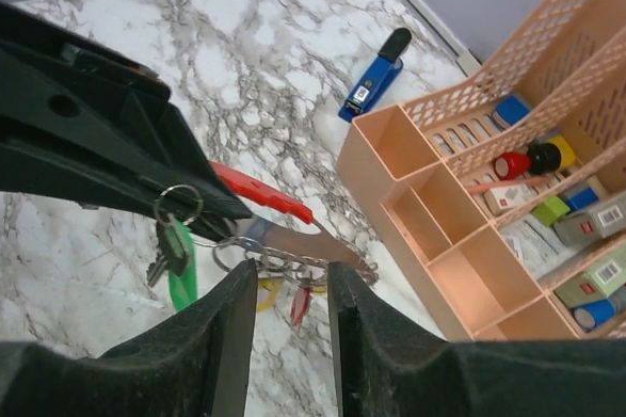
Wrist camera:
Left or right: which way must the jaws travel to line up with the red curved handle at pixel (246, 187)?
Left!

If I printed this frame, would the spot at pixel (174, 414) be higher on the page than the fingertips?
No.

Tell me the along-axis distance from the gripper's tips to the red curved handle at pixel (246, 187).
The red curved handle at pixel (246, 187): 88 millimeters.

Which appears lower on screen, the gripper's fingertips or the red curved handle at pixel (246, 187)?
The gripper's fingertips are lower in the picture.

